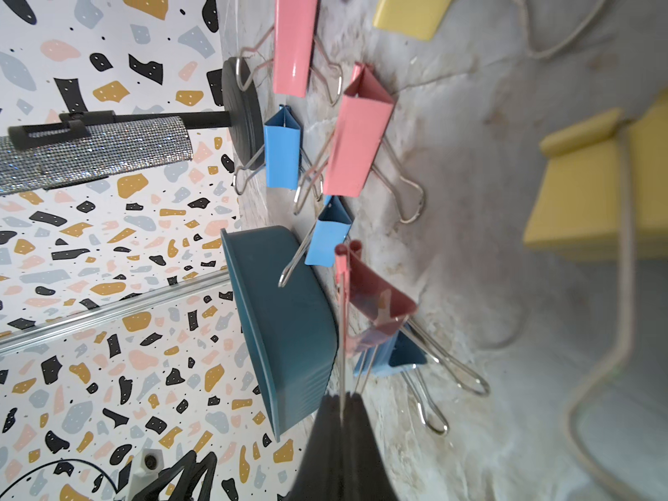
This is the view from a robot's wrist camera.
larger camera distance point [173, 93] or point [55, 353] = Point [55, 353]
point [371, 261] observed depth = 161 mm
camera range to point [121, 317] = 784 mm
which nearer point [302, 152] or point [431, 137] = Point [431, 137]
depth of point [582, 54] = 57 mm
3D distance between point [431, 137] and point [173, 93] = 491 mm
